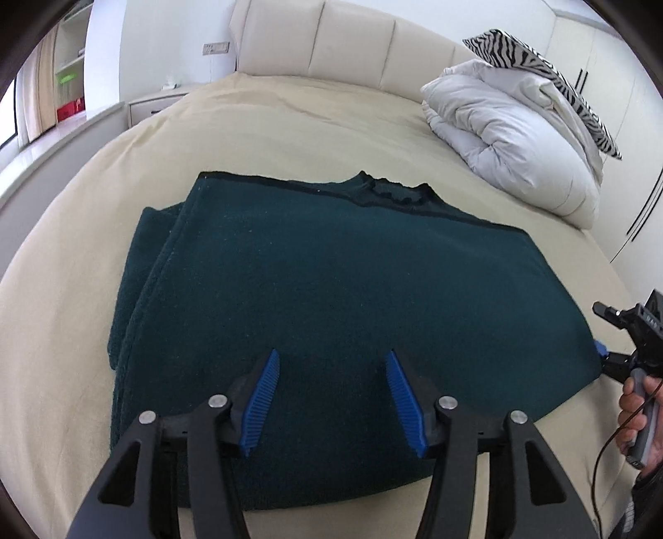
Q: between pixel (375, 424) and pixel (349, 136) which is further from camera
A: pixel (349, 136)
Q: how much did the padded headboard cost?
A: i can't tell its price from a photo.
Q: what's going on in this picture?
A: a dark green garment is laid out on a bed with a beige sheet, with black gripper jaws with blue pads in front and a hand holding another gripper on the right.
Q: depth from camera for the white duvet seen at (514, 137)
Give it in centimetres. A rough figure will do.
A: about 37 cm
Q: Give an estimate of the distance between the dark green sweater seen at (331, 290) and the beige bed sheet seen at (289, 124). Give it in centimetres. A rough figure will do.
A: about 39 cm
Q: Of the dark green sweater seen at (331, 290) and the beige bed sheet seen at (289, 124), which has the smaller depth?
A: the dark green sweater
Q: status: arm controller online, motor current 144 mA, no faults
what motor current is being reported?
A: the motor current is 144 mA.
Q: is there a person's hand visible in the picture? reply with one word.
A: yes
